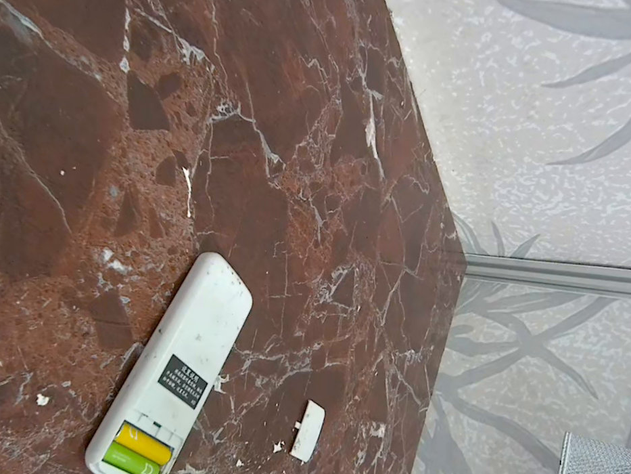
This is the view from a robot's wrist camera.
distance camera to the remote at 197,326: 0.265 meters.
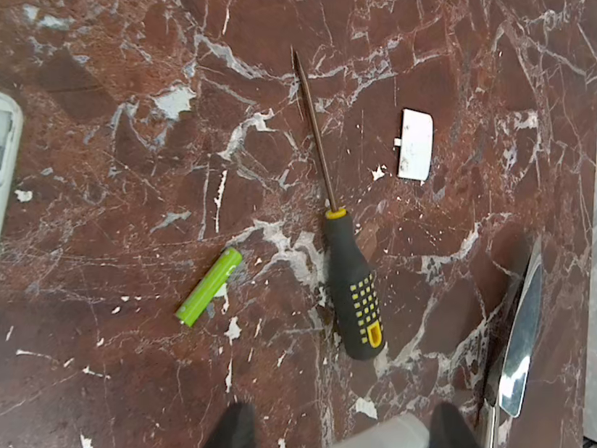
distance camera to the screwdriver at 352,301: 0.316 meters.
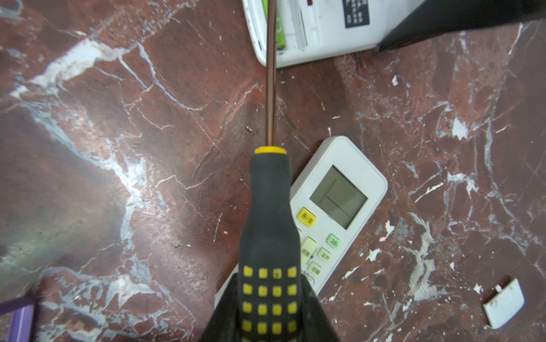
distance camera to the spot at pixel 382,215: 0.155 meters.
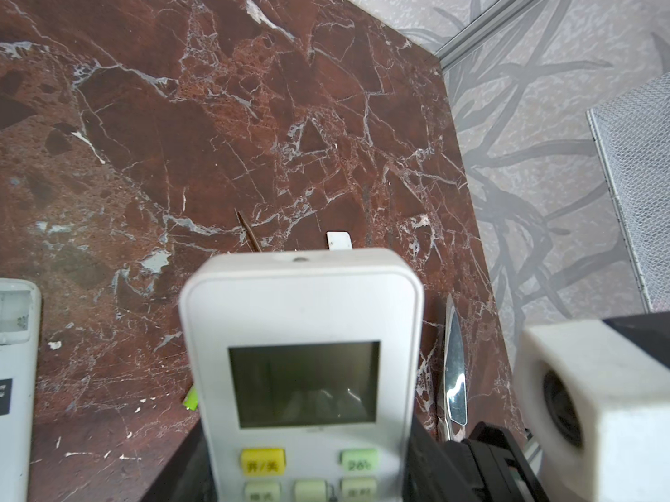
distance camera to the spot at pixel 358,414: 0.078 meters.
